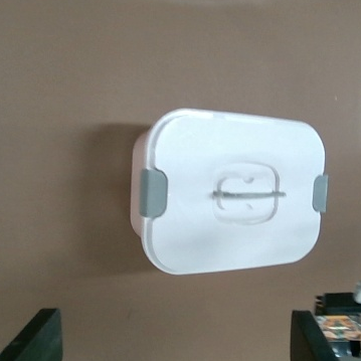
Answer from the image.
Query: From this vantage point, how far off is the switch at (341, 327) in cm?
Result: Around 30.1 centimeters
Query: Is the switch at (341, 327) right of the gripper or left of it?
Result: Right
